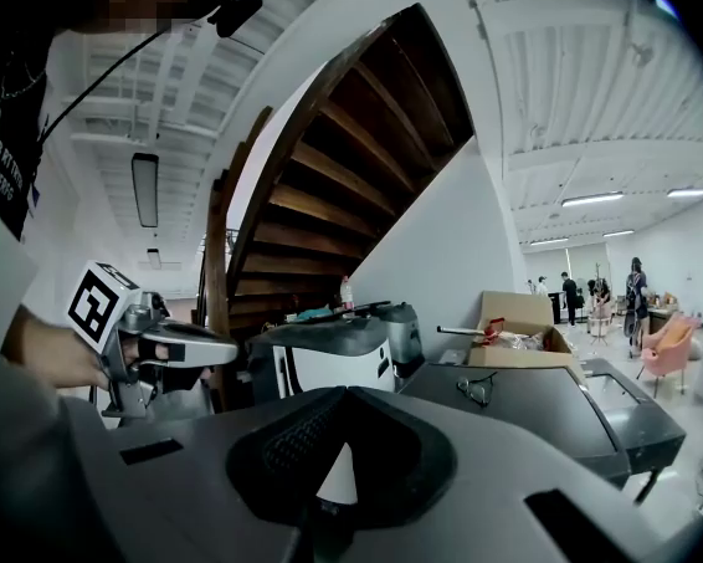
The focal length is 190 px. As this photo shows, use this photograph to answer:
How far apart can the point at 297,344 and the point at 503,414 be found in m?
0.696

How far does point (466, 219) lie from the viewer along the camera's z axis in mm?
1415

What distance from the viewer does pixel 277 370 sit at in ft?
2.295

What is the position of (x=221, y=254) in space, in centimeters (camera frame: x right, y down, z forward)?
(-102.3, -22.7, 130.0)

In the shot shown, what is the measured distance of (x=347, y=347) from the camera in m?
0.658

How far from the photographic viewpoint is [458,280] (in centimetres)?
146.6

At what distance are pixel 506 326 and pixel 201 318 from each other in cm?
303.5

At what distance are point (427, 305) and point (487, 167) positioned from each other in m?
1.357

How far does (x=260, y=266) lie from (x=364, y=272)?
3.435ft

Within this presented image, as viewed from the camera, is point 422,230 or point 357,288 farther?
point 357,288

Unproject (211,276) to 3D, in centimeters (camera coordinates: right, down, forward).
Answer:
(-107.0, -5.0, 123.9)

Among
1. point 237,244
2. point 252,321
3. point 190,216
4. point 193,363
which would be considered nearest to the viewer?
point 193,363

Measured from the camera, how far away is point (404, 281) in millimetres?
1739

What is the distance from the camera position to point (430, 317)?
1.598 metres

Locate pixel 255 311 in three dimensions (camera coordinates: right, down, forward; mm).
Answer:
(-919, 277, 1649)

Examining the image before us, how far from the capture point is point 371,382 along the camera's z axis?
680mm

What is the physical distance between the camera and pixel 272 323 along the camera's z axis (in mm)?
1850

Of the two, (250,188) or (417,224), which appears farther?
(417,224)

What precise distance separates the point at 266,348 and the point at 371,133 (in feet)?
4.580

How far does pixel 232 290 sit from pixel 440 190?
193.2 cm

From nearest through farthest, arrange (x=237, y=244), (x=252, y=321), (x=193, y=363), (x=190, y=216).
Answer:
(x=193, y=363), (x=237, y=244), (x=252, y=321), (x=190, y=216)

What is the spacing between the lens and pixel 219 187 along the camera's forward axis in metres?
1.312

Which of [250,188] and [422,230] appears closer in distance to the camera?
[250,188]
